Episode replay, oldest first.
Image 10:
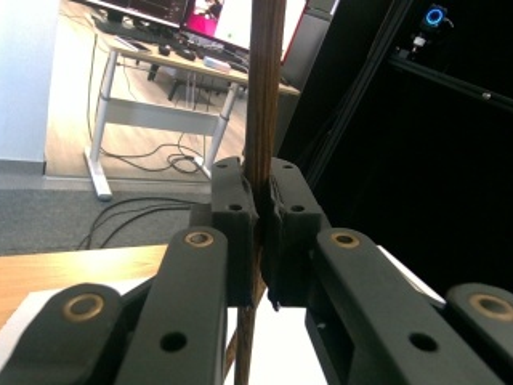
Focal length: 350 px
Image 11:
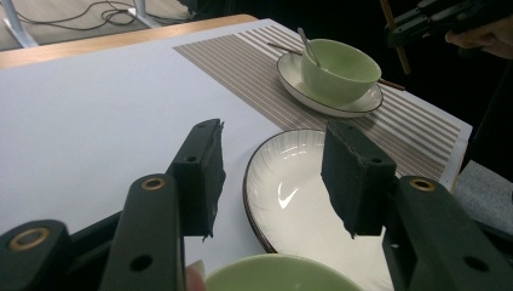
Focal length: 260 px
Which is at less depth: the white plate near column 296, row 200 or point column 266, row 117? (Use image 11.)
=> the white plate near column 296, row 200
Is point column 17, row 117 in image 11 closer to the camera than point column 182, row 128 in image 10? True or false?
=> true
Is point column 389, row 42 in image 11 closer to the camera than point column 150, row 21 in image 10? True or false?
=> true
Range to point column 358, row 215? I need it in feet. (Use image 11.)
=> 0.3 ft
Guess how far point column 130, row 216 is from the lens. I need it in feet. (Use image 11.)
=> 0.2 ft
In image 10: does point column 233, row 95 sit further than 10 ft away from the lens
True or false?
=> false
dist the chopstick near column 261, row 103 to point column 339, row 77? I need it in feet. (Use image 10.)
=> 5.8 ft
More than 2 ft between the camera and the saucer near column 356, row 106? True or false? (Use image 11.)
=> false
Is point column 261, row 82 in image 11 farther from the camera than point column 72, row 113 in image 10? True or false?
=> false
